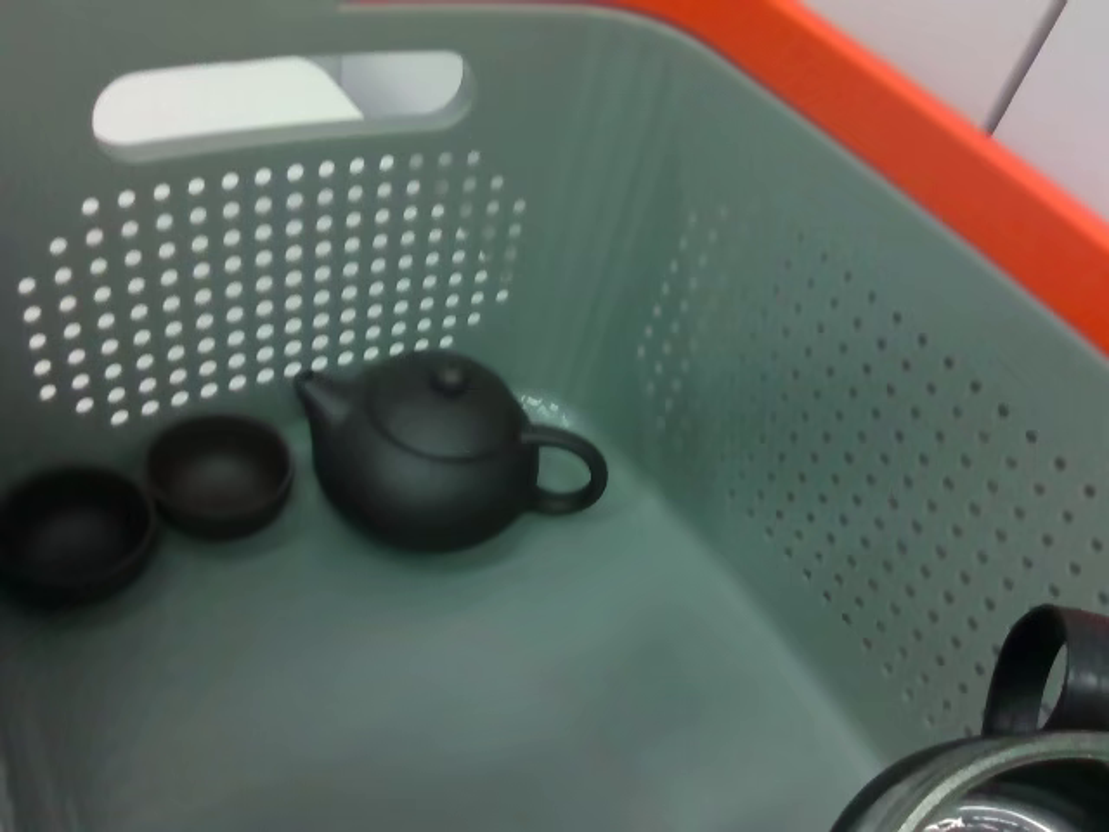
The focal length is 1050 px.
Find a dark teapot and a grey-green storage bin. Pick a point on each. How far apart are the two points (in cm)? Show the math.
Dark teapot: pixel (425, 442), depth ≈ 34.6 cm
Grey-green storage bin: pixel (849, 425), depth ≈ 32.7 cm
Difference in the image plane ≈ 13.5 cm
Depth difference = 34.6 − 32.7 = 1.9 cm
Distance = √(difference in the image plane² + depth difference²) = √(13.5² + 1.9²) = 13.6 cm
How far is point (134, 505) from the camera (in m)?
0.343
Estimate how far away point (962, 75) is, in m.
0.300
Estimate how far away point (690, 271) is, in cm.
36.4
